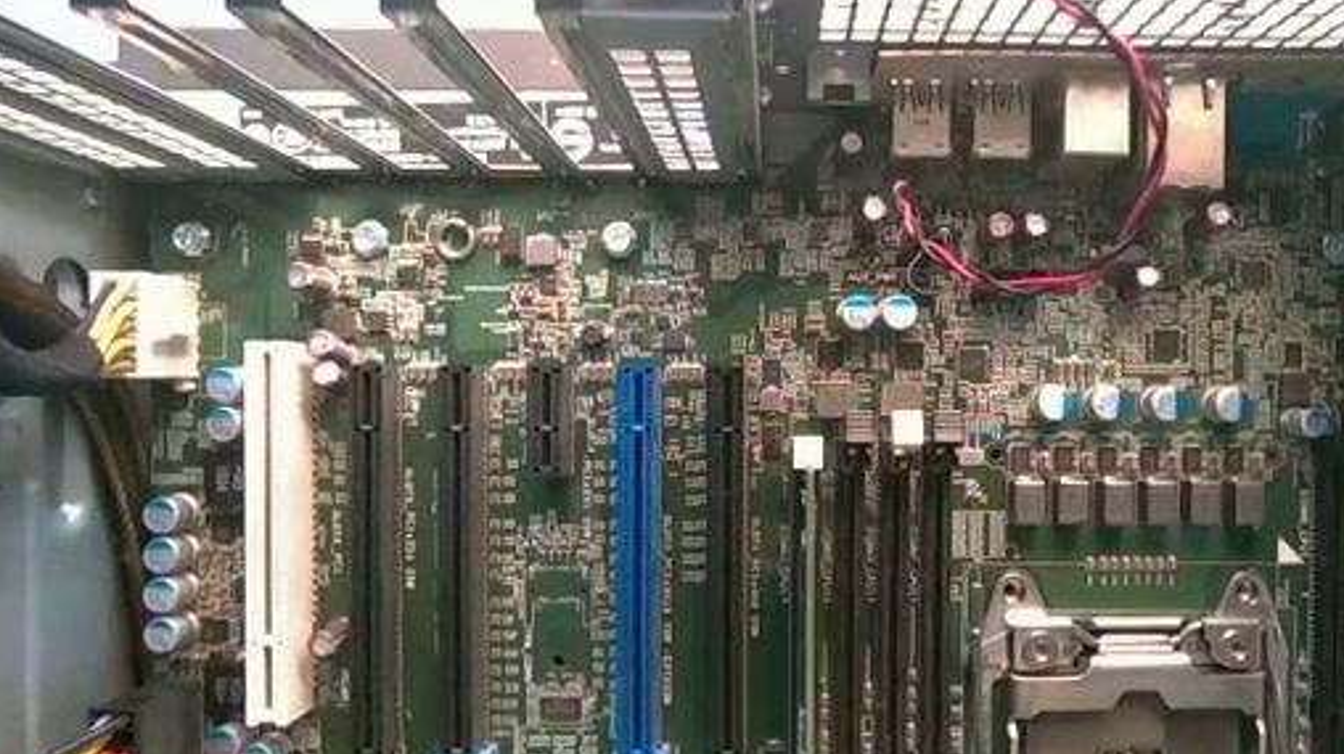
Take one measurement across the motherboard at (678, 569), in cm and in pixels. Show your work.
Physical span ≈ 27.2 cm
Edges: (149, 608), (1316, 524)
Span in the image = √((1316 − 149)² + (608 − 524)²) = 1170 px
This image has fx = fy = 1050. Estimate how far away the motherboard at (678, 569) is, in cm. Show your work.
Depth = focal length × physical span / span in the image = 1050 × 27.2 / 1170 = 24.4 cm
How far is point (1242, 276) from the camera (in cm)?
24.7
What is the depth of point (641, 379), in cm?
23.7
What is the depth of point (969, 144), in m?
0.240
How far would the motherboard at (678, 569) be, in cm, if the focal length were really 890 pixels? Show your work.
Depth = focal length × physical span / span in the image = 890 × 27.2 / 1170 = 20.7 cm
